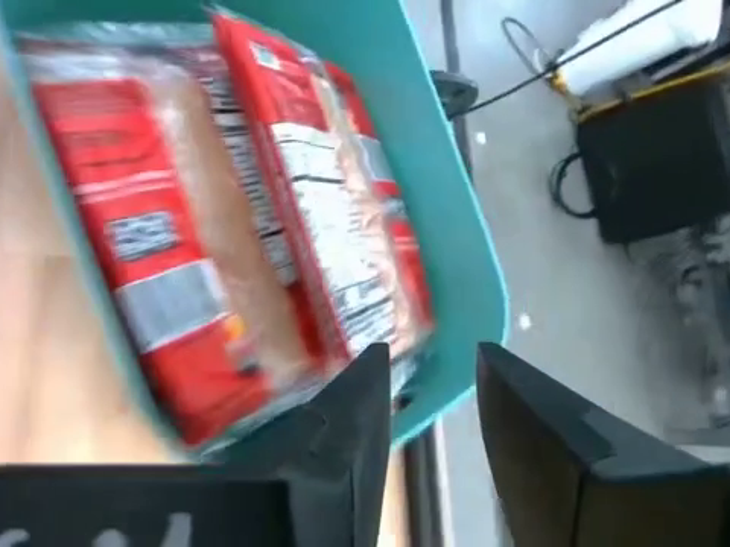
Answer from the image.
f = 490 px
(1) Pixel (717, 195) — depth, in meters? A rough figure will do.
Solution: 1.7 m
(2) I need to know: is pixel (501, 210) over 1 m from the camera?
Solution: yep
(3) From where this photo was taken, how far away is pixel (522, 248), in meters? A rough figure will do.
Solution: 1.8 m
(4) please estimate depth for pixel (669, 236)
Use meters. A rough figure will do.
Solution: 2.3 m
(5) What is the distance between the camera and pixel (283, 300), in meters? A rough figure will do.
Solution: 0.2 m
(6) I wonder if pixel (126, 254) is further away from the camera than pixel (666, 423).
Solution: nope
